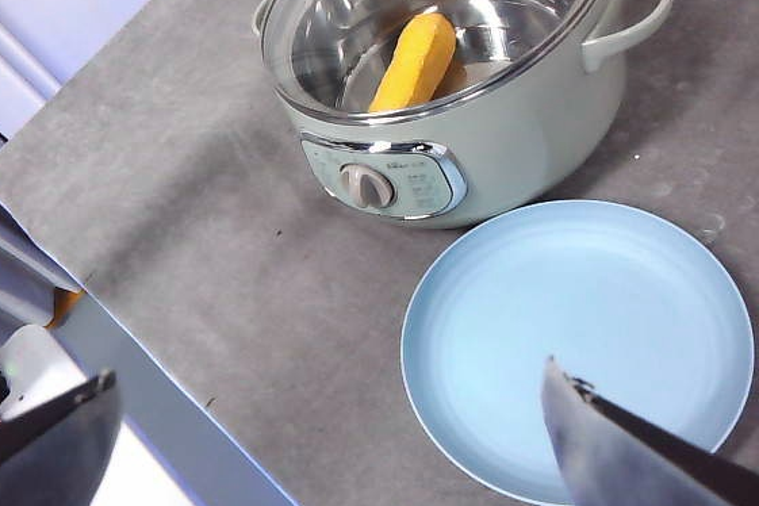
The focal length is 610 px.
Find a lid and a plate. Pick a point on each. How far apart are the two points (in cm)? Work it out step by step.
Lid: at (510, 0), depth ≈ 47.6 cm
Plate: at (598, 286), depth ≈ 40.0 cm
Offset in the image plane ≈ 22.3 cm
Depth offset = 47.6 − 40.0 = 7.6 cm
Distance = √(offset in the image plane² + depth offset²) = √(22.3² + 7.6²) = 23.6 cm
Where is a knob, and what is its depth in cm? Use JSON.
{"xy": [370, 190], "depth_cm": 41.4}
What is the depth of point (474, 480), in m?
0.372
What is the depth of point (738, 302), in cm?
34.7
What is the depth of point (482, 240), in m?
0.436
